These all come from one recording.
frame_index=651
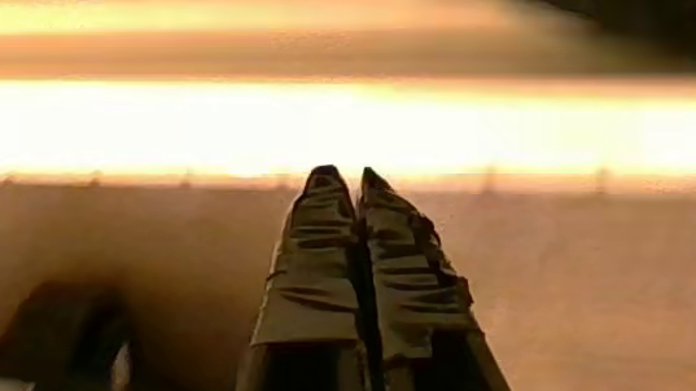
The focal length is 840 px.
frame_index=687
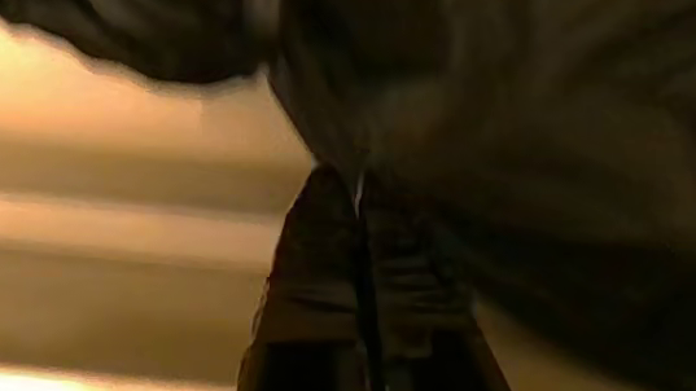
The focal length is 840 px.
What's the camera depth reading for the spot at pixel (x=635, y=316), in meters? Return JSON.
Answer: {"estimate_m": 0.17}
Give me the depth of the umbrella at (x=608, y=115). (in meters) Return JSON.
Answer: {"estimate_m": 0.17}
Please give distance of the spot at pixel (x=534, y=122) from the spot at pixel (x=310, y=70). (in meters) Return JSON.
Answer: {"estimate_m": 0.05}
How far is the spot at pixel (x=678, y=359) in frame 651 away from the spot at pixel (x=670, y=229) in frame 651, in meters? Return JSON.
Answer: {"estimate_m": 0.10}
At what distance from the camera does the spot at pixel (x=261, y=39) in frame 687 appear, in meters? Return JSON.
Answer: {"estimate_m": 0.17}
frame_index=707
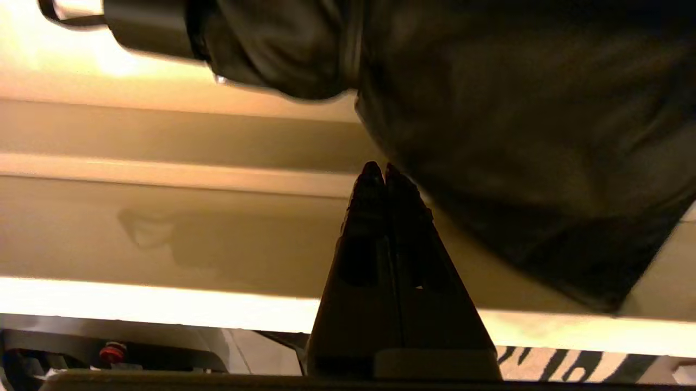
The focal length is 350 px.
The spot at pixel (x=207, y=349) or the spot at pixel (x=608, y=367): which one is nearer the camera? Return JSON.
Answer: {"estimate": "spot at pixel (x=207, y=349)"}
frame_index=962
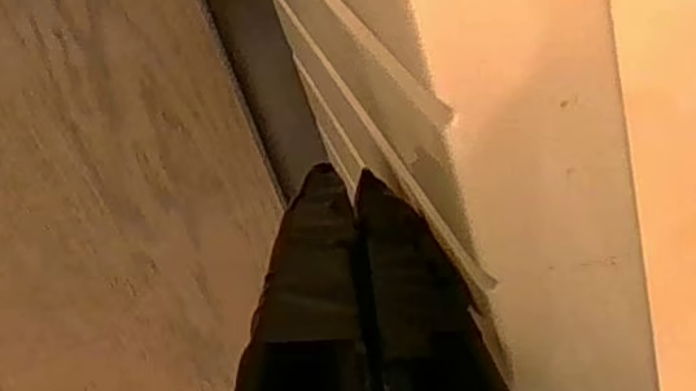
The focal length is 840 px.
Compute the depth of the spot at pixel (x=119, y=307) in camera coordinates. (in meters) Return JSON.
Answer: {"estimate_m": 0.57}
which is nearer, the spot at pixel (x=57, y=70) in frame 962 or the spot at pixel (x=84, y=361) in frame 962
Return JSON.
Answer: {"estimate": "spot at pixel (x=57, y=70) in frame 962"}
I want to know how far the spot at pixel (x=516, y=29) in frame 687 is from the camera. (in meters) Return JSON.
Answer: {"estimate_m": 0.17}
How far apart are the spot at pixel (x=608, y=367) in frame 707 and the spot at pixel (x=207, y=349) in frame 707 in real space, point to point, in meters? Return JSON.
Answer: {"estimate_m": 0.83}
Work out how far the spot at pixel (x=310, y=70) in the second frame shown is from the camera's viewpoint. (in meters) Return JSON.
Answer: {"estimate_m": 0.18}
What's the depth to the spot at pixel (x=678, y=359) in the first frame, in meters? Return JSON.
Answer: {"estimate_m": 0.64}
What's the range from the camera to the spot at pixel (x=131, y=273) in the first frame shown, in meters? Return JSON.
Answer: {"estimate_m": 0.63}
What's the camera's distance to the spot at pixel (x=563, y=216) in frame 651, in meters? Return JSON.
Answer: {"estimate_m": 0.62}
